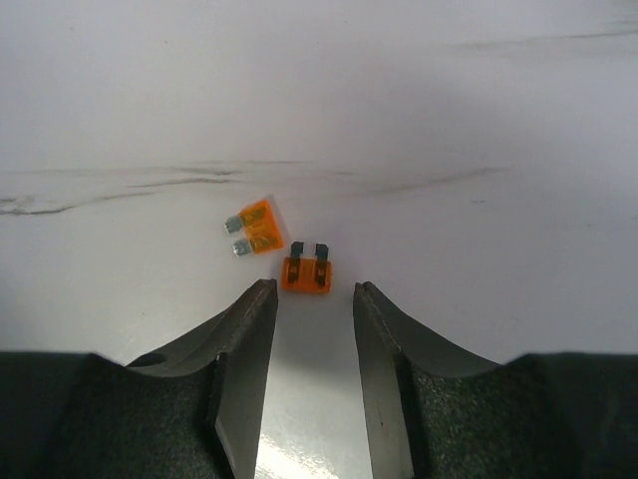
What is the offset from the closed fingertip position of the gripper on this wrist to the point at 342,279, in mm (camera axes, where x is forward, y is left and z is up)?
(3, -14, 3)

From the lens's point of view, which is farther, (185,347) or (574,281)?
(574,281)

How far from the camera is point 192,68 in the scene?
0.145m

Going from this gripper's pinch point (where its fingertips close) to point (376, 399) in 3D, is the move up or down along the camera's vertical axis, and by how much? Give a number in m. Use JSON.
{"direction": "down", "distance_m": 0.020}

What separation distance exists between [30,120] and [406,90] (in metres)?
0.141

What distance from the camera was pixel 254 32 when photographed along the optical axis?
145mm

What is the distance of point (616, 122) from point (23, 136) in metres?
0.228

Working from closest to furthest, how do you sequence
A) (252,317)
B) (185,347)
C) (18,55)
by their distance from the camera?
(185,347) < (252,317) < (18,55)

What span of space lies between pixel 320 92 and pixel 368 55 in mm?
23

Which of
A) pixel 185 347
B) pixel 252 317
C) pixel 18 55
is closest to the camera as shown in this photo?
pixel 185 347

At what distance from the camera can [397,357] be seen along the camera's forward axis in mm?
76

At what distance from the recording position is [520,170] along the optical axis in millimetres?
152

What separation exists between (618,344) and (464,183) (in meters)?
0.093

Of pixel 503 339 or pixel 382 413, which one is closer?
pixel 382 413

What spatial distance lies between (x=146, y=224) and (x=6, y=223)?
5.3 centimetres

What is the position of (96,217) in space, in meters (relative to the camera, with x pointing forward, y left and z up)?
(0.148, 0.086, 0.010)

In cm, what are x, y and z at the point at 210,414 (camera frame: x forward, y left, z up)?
(6.1, 1.8, -2.7)

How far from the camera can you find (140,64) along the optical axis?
14.5 centimetres

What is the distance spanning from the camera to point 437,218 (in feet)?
0.499

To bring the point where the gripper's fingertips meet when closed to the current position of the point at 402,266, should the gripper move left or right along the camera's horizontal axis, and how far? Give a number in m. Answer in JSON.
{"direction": "right", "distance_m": 0.037}

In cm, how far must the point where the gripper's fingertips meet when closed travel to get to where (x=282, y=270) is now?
1.2

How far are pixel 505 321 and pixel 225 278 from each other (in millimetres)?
112

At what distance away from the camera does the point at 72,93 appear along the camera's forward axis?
145 mm

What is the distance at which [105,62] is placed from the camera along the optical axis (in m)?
0.144

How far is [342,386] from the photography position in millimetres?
155

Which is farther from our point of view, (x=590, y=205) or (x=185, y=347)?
(x=590, y=205)

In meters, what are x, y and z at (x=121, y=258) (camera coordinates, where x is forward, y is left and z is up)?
(0.149, 0.077, -0.006)
